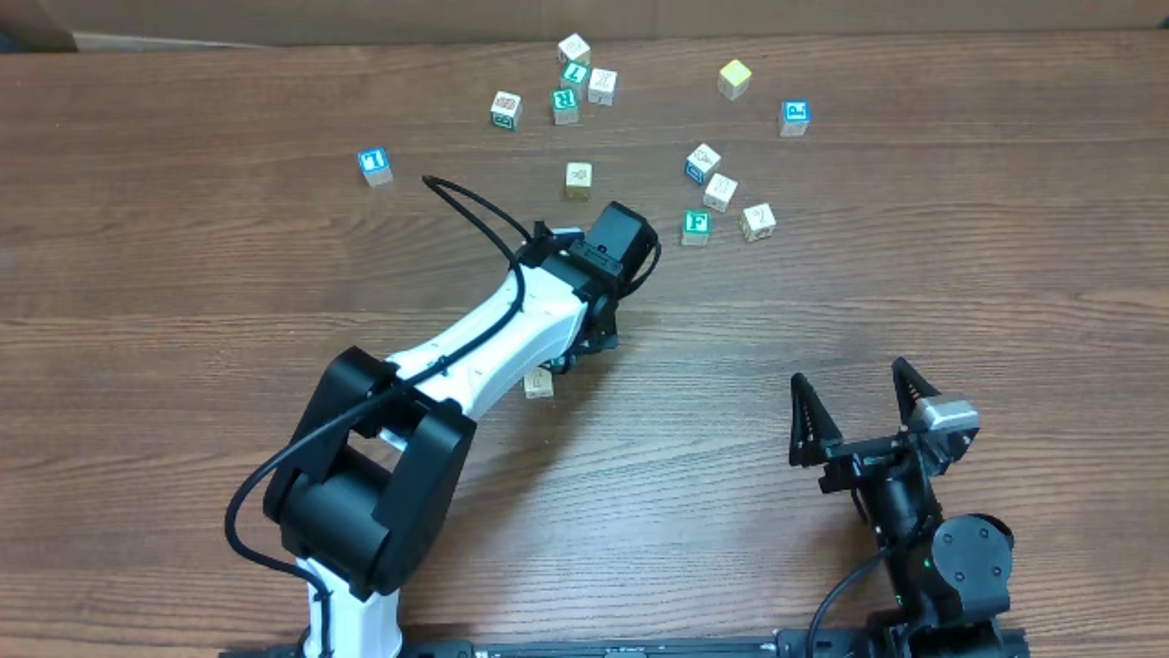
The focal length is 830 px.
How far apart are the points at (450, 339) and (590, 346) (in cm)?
30.6
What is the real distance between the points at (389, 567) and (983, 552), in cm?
41.2
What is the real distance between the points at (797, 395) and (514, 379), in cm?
28.8
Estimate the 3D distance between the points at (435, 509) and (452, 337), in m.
0.111
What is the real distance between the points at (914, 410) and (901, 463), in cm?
9.3
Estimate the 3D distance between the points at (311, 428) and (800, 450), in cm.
42.5
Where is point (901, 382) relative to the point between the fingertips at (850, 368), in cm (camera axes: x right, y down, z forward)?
4.9, 1.4, 0.8
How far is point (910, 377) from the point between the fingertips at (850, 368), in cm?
5.3
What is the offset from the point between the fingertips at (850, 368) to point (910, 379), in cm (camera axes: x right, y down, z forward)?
5.2, 1.0, -0.6
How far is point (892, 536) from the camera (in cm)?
68.7
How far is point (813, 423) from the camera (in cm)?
69.7
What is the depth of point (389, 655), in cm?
67.0
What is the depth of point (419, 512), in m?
0.468
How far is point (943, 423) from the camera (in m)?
0.714
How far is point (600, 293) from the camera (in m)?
0.644
